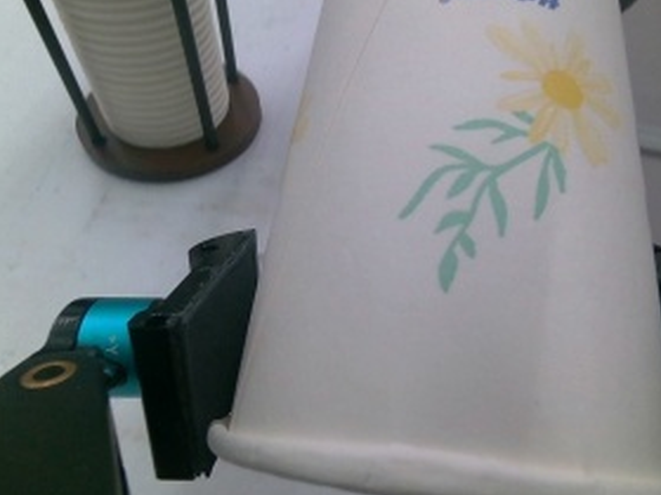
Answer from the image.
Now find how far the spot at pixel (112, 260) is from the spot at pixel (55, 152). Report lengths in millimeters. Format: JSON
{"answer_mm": 95}
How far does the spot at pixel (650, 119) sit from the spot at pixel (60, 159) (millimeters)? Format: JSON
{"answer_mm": 1164}
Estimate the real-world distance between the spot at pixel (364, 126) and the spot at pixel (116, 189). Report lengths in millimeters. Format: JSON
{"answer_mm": 261}
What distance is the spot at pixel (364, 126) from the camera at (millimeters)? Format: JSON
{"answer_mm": 70}
